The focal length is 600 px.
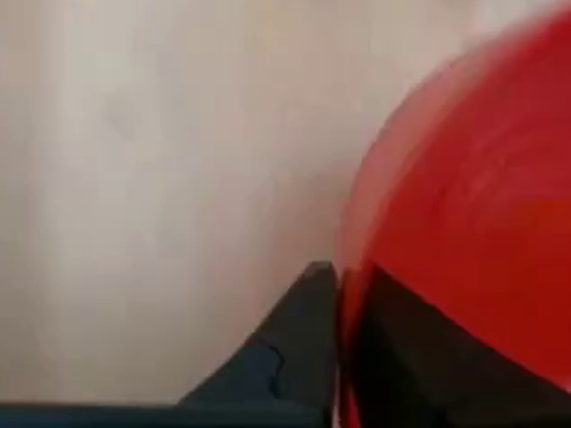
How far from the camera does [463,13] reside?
0.599 ft

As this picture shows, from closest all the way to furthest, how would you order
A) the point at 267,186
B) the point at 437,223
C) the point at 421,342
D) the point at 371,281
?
1. the point at 421,342
2. the point at 371,281
3. the point at 437,223
4. the point at 267,186

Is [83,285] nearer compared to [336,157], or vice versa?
[83,285]

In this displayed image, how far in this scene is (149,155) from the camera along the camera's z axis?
0.140 m

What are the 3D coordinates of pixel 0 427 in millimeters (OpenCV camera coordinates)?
(-17, 13, 35)

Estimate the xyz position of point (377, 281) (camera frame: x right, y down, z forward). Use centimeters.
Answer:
(1.4, 1.1, 9.5)

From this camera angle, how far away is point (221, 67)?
15.1cm

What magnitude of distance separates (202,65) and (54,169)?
4.5cm

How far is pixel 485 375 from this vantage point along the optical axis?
0.065m

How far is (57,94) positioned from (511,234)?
10.6cm

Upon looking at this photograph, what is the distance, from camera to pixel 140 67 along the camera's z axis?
0.144m

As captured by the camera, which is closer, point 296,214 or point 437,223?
point 437,223

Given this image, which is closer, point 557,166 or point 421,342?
point 421,342

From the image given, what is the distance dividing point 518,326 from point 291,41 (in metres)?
0.091

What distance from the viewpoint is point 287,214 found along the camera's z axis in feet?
0.486

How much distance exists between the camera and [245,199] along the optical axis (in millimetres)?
145

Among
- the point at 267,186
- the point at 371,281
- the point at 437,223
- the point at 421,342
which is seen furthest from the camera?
the point at 267,186

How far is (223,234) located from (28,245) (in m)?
0.043

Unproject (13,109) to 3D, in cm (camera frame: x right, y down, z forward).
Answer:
(-6.1, -2.4, 13.2)

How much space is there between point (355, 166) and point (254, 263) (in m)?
0.039

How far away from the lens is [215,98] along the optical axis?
149 mm

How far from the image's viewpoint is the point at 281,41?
159 mm

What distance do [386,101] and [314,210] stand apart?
0.130 ft
